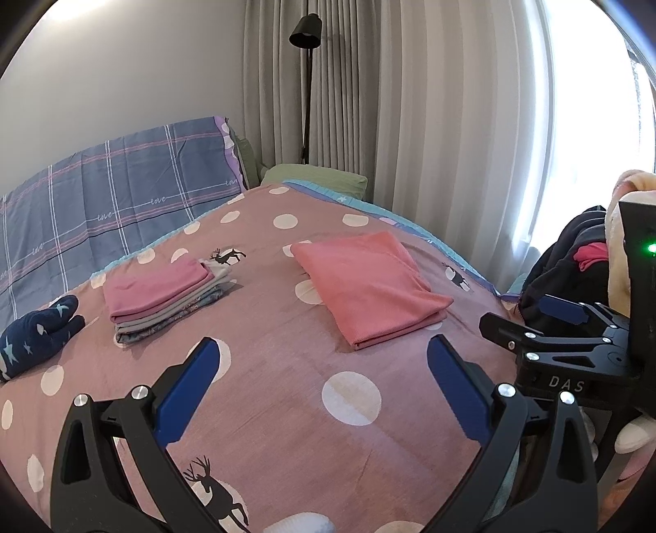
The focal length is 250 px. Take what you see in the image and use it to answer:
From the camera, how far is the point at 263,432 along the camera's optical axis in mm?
218

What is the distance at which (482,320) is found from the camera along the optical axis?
0.470ft

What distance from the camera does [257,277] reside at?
45.6cm

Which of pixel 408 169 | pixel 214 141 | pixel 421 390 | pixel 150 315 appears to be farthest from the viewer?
pixel 214 141

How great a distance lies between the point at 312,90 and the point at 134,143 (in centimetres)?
87.5

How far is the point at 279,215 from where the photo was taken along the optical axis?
0.736 meters

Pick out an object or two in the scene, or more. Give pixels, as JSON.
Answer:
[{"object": "navy garment", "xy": [37, 334]}]

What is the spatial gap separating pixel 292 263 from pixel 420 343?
0.971 feet

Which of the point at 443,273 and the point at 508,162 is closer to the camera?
the point at 443,273

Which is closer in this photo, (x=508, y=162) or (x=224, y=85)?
(x=508, y=162)

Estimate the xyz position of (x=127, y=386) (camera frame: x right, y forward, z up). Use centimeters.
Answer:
(-27.5, 23.8, -16.8)

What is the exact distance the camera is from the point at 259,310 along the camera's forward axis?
36.6cm

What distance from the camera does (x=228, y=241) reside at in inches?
25.97

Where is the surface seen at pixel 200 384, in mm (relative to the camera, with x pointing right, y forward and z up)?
(-52, 87, -50)

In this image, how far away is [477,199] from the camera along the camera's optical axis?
81.9cm

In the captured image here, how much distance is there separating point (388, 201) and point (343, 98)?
0.502m

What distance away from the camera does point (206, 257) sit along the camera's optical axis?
2.077ft

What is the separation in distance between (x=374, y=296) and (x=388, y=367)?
0.106 metres
